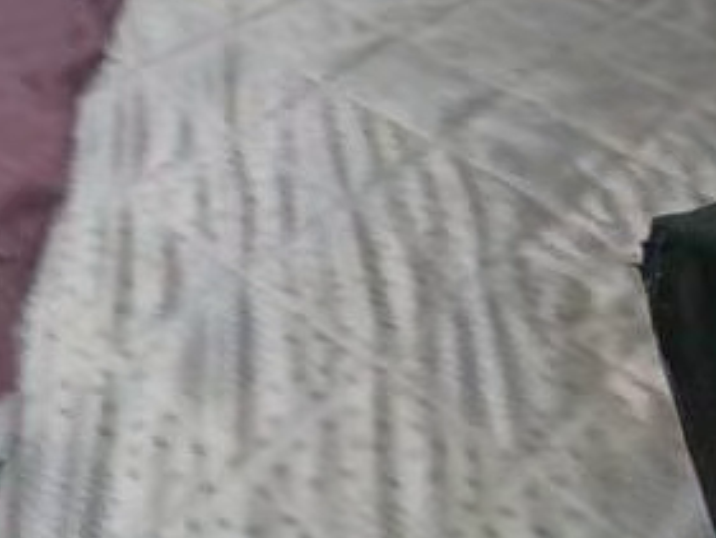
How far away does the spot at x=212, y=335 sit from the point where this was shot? 55.5 cm
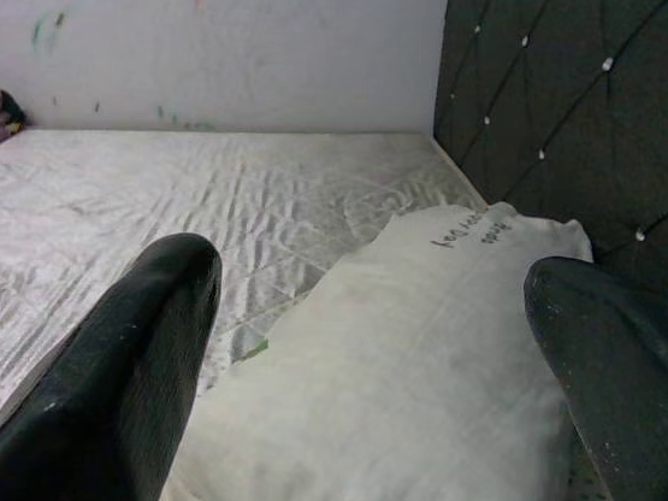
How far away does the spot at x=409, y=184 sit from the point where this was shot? 117.9 cm
